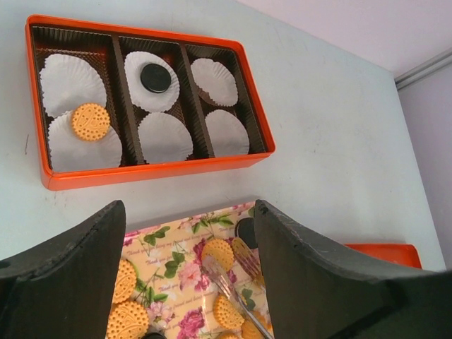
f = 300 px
If I pad the canvas so the golden cookie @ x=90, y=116 ends up centred, which side needs the extra padding, right or left?
left
After a quarter turn to the right, which edge would the golden cookie be closer to, the bottom or top?
top
